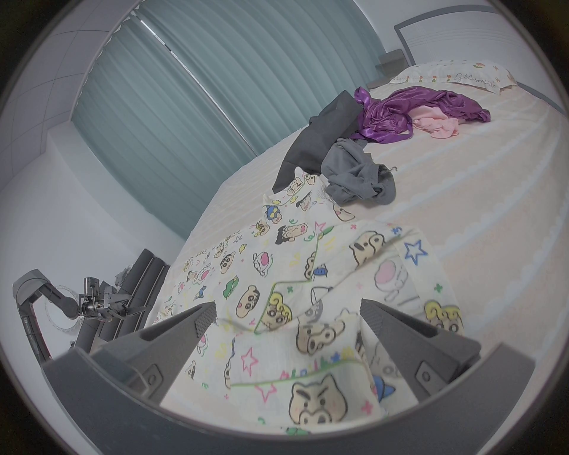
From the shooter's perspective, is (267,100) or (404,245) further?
(267,100)

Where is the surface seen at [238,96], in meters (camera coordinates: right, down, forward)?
(-0.399, -1.149, 1.054)

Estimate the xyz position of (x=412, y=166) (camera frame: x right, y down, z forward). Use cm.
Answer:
(21.8, -10.4, 20.1)

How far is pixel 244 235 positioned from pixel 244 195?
1.003 ft

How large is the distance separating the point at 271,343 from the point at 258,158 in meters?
1.19

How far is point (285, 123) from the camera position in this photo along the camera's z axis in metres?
1.24

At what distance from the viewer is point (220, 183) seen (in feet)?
5.28

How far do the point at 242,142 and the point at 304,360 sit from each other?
159.0 cm

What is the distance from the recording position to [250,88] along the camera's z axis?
1.02 m

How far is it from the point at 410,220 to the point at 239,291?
10.60 inches

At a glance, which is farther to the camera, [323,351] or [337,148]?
[337,148]

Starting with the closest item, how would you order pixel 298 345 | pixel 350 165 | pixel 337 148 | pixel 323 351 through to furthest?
pixel 323 351 < pixel 298 345 < pixel 350 165 < pixel 337 148

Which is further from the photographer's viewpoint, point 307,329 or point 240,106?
point 240,106

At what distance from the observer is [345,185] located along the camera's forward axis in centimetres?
20.6

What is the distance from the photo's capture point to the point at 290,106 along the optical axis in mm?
1139

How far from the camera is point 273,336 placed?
136 millimetres

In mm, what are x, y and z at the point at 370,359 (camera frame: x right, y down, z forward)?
(72, 110, 92)

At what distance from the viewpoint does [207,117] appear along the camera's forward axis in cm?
114.5

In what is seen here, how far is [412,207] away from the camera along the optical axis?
16.2 cm

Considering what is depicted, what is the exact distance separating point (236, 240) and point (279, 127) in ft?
4.28

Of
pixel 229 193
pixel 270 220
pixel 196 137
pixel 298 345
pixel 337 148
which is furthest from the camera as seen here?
pixel 196 137

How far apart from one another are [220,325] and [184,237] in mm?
2407

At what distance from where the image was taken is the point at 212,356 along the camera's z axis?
0.553 ft
